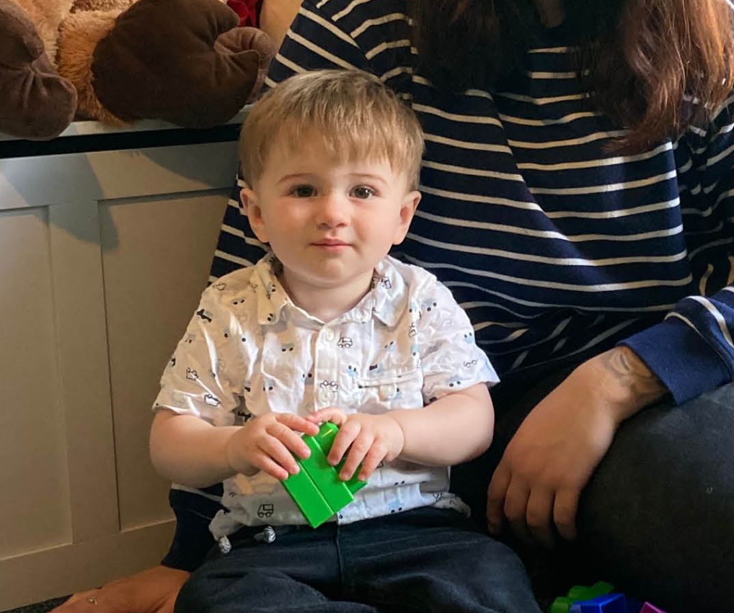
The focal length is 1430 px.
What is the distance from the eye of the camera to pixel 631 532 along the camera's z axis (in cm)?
113

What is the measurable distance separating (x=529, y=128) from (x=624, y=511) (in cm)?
35

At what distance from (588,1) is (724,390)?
370 millimetres

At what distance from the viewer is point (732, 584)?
1095 millimetres

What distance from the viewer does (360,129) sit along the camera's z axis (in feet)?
3.71

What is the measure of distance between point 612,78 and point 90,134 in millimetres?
511

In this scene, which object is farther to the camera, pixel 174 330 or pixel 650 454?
pixel 174 330

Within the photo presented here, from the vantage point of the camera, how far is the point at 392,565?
113 cm

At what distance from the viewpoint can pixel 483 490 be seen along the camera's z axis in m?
1.28

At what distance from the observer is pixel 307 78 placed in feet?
3.86

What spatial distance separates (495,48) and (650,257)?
0.23m

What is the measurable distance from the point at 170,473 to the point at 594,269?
0.40 m

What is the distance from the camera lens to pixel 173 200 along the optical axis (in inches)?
56.3

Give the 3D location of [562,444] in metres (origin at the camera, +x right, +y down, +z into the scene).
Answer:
(0.16, 0.11, 1.16)

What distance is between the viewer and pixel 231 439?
1.10 m

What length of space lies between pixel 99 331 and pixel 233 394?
0.27 meters

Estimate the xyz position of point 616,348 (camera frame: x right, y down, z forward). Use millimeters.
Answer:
(208, 35, 1180)

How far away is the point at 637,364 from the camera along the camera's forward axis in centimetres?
116

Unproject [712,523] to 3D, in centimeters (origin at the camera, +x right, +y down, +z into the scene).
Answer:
(27, 17, 109)

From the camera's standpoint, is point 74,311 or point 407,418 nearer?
point 407,418
